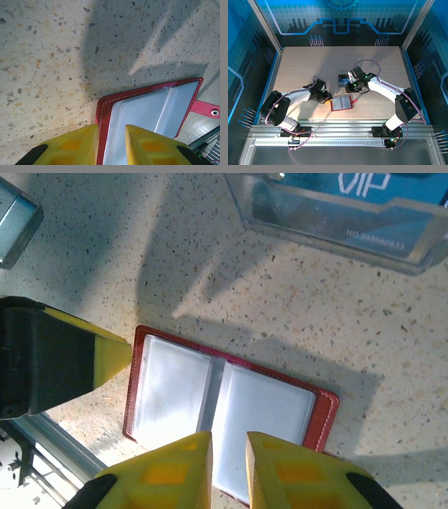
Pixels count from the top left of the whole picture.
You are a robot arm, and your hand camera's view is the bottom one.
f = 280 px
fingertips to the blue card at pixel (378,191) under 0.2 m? yes
